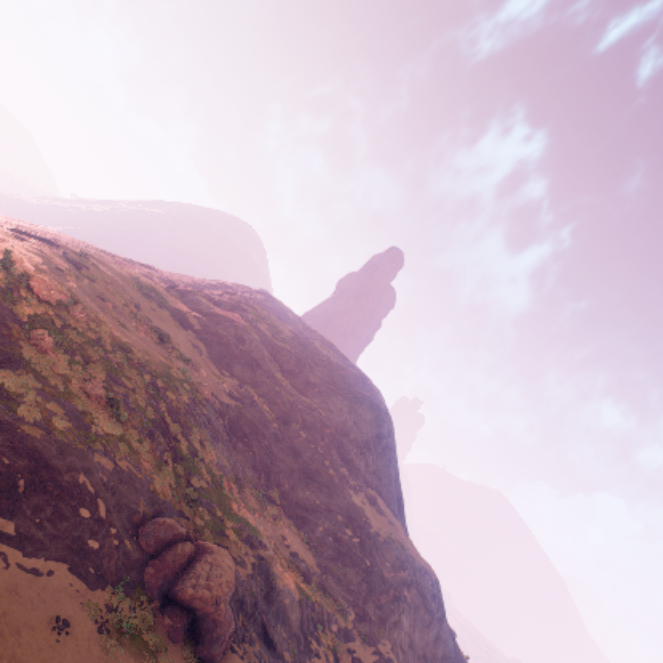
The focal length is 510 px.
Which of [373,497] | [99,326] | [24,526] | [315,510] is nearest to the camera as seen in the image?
[24,526]

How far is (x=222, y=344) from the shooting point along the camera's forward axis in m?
45.7

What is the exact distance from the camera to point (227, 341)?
1826 inches

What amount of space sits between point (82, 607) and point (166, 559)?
406 centimetres

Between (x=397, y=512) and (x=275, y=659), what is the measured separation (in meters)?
32.6

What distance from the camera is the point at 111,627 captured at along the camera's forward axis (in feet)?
51.4

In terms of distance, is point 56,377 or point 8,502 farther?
point 56,377

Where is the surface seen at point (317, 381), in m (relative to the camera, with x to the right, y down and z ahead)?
(-1.53, 5.57, 54.95)

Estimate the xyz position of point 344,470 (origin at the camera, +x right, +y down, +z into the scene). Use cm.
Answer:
(119, 1306, 4661)

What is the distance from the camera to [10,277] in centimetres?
2316

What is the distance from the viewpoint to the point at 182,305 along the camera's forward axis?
1873 inches

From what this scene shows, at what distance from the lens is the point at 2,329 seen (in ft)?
67.3

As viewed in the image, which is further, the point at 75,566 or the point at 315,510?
the point at 315,510

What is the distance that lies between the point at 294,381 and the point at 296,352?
5.24 m

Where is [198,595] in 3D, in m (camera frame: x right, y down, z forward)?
(-4.91, 9.83, 18.49)

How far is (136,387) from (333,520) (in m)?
19.8

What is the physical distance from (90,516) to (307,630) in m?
14.6

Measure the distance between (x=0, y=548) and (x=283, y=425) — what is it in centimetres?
2931

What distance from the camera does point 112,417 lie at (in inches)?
885

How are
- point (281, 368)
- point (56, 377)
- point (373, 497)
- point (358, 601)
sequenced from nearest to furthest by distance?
point (56, 377) < point (358, 601) < point (373, 497) < point (281, 368)

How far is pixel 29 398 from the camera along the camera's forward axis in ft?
61.0

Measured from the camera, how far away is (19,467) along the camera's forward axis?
16.5 meters

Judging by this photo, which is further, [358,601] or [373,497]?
[373,497]
